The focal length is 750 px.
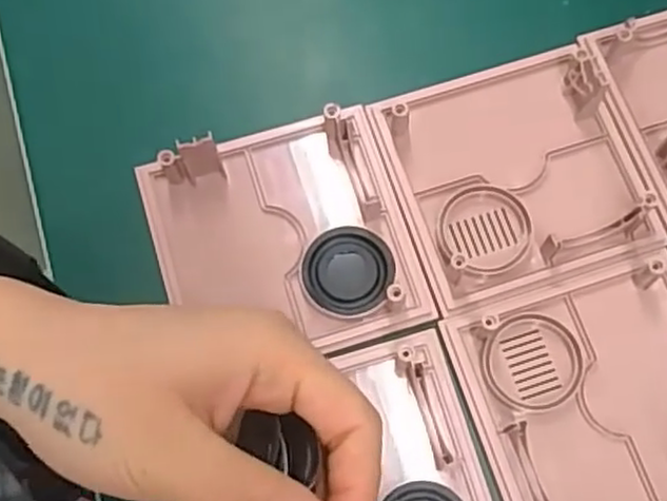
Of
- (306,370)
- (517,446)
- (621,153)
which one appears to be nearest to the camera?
(306,370)

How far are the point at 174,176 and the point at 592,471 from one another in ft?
0.72

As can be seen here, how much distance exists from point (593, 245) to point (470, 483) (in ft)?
0.39

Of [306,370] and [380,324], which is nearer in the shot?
[306,370]

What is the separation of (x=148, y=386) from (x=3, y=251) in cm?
8.5

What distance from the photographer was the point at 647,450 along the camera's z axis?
294 millimetres

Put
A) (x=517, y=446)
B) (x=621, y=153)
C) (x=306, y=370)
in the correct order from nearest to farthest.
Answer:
(x=306, y=370) < (x=517, y=446) < (x=621, y=153)

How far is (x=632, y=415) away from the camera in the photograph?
0.30m

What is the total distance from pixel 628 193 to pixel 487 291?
8.1 cm

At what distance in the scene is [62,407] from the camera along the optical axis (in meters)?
0.20

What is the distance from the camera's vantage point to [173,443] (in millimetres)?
201

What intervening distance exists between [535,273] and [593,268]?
26 millimetres

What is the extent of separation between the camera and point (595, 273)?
322 millimetres

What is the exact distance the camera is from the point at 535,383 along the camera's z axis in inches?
12.02

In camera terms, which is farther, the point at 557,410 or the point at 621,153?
the point at 621,153

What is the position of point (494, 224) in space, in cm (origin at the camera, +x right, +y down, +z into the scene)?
(7.3, -1.1, 33.3)

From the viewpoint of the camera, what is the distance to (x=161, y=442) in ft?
0.66

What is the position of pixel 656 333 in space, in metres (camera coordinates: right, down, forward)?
(0.140, 0.036, 0.313)

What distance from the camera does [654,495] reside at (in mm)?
288

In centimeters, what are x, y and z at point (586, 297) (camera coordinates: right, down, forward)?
(11.0, 2.1, 31.7)

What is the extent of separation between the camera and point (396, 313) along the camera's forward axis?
0.32m

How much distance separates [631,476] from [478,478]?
0.06m
